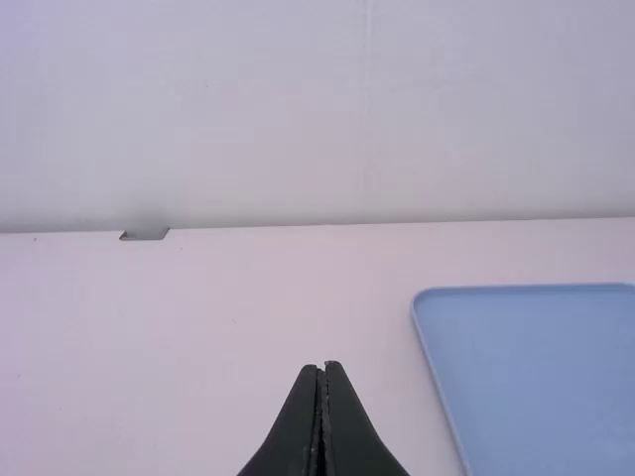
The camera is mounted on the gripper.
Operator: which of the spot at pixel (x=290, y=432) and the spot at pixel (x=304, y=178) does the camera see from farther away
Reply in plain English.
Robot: Comparing the spot at pixel (x=304, y=178) and the spot at pixel (x=290, y=432), the more distant object is the spot at pixel (x=304, y=178).
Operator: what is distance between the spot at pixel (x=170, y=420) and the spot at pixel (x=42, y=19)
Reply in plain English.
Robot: The Euclidean distance from the spot at pixel (x=170, y=420) to the spot at pixel (x=42, y=19) measures 19.2 in.
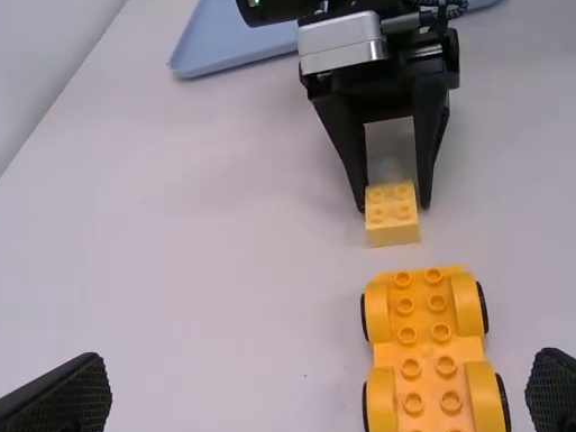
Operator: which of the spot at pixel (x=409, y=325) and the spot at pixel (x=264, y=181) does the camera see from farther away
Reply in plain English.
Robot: Comparing the spot at pixel (x=264, y=181) and the spot at pixel (x=409, y=325), the more distant object is the spot at pixel (x=264, y=181).
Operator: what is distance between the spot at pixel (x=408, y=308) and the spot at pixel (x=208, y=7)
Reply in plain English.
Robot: The Euclidean distance from the spot at pixel (x=408, y=308) to the spot at pixel (x=208, y=7) measures 22.6 in.
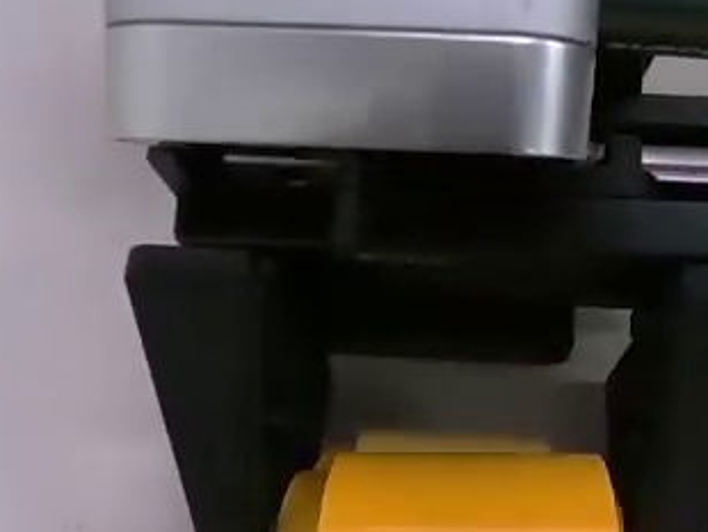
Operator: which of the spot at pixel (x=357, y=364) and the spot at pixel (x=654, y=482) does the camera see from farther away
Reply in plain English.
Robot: Comparing the spot at pixel (x=654, y=482) and the spot at pixel (x=357, y=364), the more distant object is the spot at pixel (x=357, y=364).
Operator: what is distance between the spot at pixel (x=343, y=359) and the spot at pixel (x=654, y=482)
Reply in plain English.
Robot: The Euclidean distance from the spot at pixel (x=343, y=359) to the spot at pixel (x=654, y=482) measures 3.6 in.
